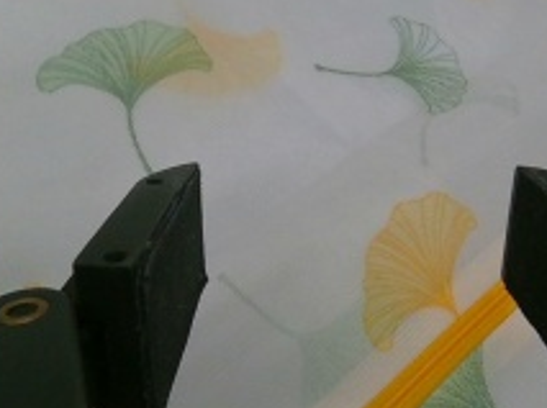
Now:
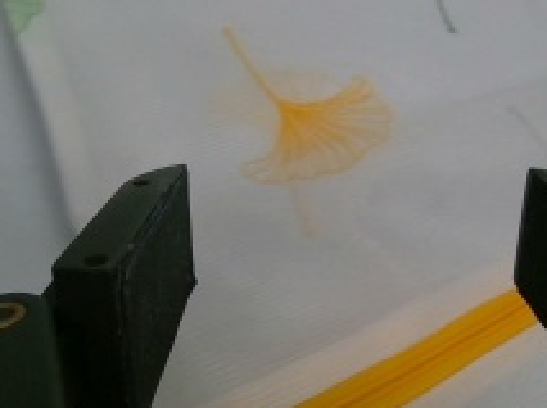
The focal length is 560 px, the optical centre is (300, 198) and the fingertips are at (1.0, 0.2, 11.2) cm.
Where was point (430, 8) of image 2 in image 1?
[125, 157]
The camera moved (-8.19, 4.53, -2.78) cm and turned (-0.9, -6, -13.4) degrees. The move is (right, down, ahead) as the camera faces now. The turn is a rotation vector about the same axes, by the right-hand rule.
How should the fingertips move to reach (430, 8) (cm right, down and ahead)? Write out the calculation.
Same point in image 1: (125, 157)
Lens distortion: small
Without the rotation = (125, 157) rotated by (0.9, 6, 13.4) degrees = (202, 118)
Disparity in x = 202 - 430 = -228 px
Pixels from centre = 202 - 300 = -98 px
Depth = (focal length × move right - pixels from centre × move ahead) / disparity = (560 × (-8.19) - (-98) × (-2.78)) / (-228) = (-4586.4 - 272.44) / (-228) = -4858.84 / (-228) = 21.3 cm
Right of the camera = (x - centre x) × depth / focal length = (430 - 300) × 21.3 / 560 = 4.9 cm
Down from the camera = (y - centre y) × depth / focal length = (8 - 198) × 21.3 / 560 = -7.2 cm
From the fingertips = (right, down, depth) - fingertips = (4.9, -7.2, 21.3) - (1.0, 0.2, 11.2) = (3.9, -7.4, 10.1) cm
Between the fingers? no
